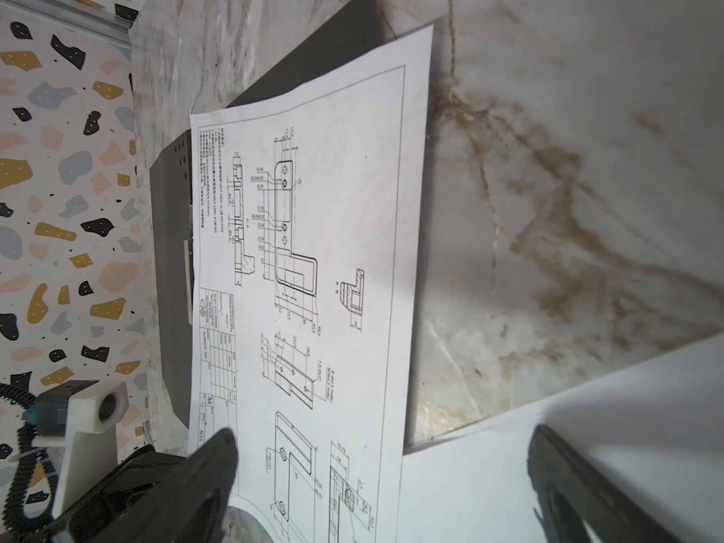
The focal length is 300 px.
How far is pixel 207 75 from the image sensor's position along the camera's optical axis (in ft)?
0.932

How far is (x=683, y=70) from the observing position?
0.063 m

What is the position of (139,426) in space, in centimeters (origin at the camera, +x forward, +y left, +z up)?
(70.6, 48.4, -31.8)

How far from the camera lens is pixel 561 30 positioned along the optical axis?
0.262ft

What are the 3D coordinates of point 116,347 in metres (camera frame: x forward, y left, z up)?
(0.655, 0.495, -0.144)

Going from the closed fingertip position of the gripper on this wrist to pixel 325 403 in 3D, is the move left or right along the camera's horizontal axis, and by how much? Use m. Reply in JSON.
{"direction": "left", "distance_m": 0.026}

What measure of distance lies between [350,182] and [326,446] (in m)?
0.136

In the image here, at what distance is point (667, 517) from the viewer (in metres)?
0.070

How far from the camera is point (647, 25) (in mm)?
67

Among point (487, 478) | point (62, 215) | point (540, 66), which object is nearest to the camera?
point (540, 66)

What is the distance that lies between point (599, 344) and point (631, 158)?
0.150ft

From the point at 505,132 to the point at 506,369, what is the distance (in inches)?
2.84

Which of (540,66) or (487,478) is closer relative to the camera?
(540,66)

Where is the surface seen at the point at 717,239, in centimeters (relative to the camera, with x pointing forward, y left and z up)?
(6.1, -7.8, 0.7)

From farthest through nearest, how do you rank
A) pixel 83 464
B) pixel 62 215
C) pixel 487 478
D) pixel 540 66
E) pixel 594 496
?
pixel 62 215 → pixel 83 464 → pixel 487 478 → pixel 540 66 → pixel 594 496

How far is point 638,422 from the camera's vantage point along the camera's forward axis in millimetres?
73

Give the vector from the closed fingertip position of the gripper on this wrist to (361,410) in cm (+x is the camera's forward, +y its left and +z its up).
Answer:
(5.6, 0.6, -1.5)

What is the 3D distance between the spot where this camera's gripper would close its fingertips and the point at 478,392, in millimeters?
38

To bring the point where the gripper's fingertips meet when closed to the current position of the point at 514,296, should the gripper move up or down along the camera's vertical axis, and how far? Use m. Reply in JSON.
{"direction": "up", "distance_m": 0.042}

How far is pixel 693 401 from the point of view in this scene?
0.065m

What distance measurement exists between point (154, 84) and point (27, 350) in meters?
0.496

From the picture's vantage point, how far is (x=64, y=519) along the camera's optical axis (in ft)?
0.740

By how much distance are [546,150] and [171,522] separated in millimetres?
128

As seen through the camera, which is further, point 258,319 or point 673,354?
point 258,319

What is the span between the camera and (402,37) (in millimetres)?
120

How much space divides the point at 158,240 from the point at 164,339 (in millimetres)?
132

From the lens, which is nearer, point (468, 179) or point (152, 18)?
point (468, 179)
